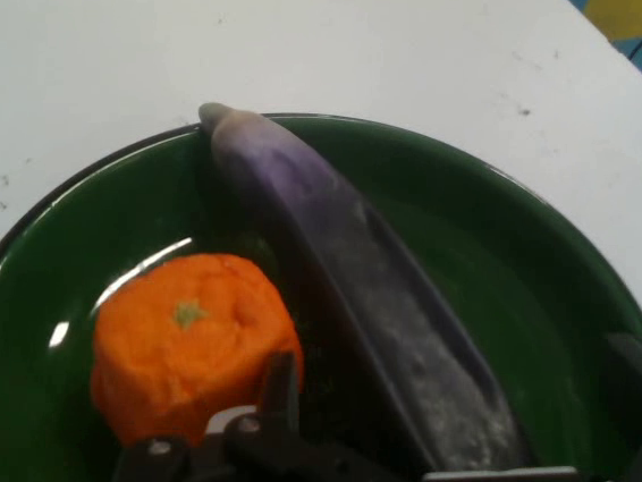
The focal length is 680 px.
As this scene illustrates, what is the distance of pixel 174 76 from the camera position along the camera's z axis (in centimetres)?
33.8

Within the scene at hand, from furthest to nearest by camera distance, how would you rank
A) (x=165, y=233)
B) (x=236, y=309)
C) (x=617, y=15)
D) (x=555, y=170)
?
1. (x=617, y=15)
2. (x=555, y=170)
3. (x=165, y=233)
4. (x=236, y=309)

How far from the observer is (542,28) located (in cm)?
40.4

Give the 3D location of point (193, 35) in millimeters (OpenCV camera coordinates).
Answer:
(-66, -107, 360)

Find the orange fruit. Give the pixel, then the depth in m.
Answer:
(194, 356), 0.184 m

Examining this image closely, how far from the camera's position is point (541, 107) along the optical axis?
35.7 cm

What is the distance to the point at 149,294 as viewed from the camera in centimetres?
19.5

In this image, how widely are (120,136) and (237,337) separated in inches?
6.03

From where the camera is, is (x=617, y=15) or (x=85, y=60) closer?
(x=85, y=60)

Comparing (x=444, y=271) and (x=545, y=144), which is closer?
(x=444, y=271)

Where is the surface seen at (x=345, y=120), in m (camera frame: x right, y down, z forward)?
(0.010, -0.049, 0.281)

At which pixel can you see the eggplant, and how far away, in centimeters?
(352, 284), 20.5 centimeters

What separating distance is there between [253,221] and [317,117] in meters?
0.065

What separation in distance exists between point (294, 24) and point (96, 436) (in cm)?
24.9

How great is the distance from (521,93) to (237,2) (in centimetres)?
16.2

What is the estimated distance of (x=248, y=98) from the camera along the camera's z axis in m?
0.334

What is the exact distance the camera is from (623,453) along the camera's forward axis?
0.709 ft

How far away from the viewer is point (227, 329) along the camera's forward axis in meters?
0.190

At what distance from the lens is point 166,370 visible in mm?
181
